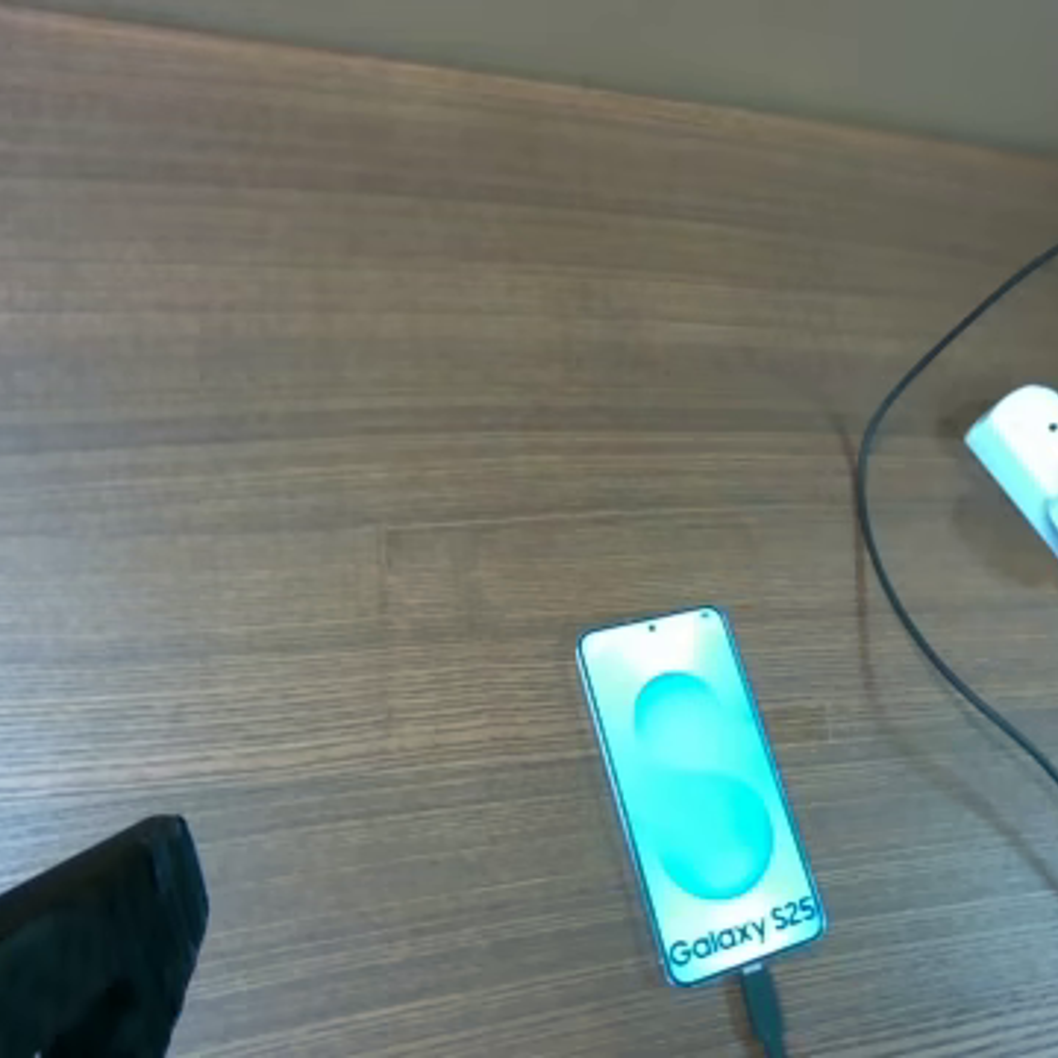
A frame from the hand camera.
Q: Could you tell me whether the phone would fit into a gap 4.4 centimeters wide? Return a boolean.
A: False
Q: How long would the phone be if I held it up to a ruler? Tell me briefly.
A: Around 14.5 centimeters long.
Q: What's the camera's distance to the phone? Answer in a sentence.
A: That's 38.4 centimeters.
